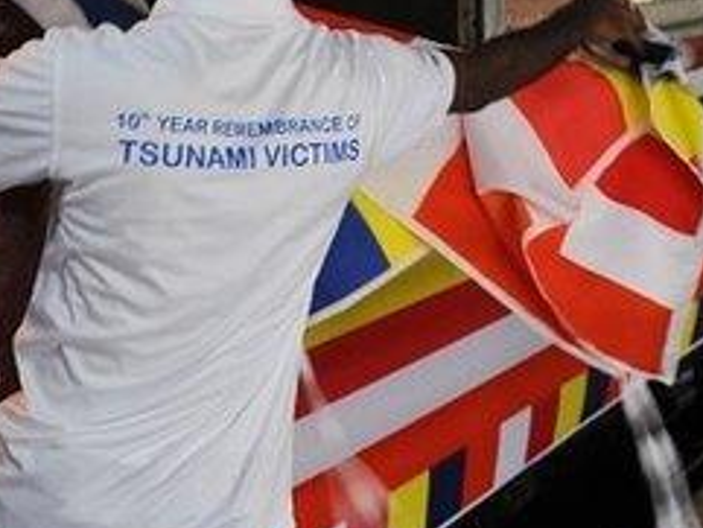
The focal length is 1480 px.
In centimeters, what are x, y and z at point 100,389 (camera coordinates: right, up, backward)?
(-26, -13, -152)

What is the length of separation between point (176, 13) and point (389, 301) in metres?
1.27

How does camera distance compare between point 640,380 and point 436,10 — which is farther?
point 436,10

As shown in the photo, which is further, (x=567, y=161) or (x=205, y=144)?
(x=567, y=161)

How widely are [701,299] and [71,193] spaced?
8.70 ft

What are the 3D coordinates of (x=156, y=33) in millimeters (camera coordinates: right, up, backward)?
(-195, 229, -1464)

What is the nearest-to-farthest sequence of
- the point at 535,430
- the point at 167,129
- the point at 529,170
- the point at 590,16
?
the point at 167,129, the point at 590,16, the point at 529,170, the point at 535,430

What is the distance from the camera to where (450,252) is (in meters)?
2.35

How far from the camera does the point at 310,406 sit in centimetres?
242

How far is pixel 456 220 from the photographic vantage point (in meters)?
2.37

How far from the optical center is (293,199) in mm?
1560

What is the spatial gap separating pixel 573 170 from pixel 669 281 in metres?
0.28

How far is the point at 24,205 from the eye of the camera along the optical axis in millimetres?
2067

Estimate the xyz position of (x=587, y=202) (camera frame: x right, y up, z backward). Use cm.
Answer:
(39, 10, -243)

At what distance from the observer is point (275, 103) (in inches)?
59.8

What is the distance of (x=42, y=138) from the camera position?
1.44 meters

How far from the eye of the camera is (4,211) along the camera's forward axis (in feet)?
6.70

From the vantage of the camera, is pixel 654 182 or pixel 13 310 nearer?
pixel 13 310

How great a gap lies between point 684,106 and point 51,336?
1.32 metres

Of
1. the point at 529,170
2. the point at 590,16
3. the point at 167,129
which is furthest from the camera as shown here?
the point at 529,170

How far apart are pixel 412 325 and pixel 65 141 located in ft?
4.47

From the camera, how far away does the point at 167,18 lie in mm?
1472

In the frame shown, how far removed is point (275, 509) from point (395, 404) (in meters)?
0.97
